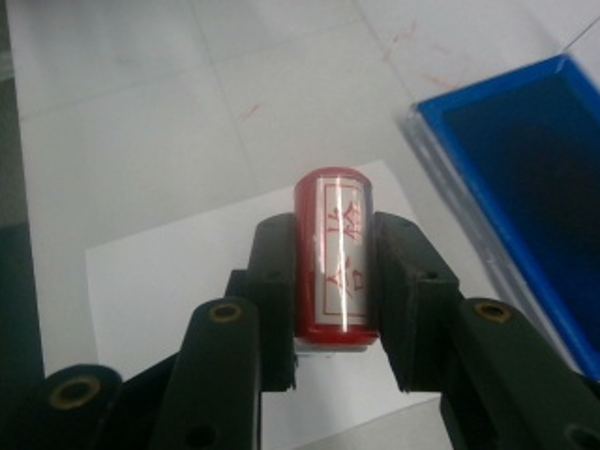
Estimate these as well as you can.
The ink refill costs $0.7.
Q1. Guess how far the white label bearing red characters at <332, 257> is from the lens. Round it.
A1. approx. 9 centimeters

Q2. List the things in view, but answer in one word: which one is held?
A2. Stamp

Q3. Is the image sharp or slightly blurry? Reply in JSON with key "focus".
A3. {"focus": "slightly blurry"}

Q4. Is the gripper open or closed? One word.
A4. Closed

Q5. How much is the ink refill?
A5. It costs $0.7.

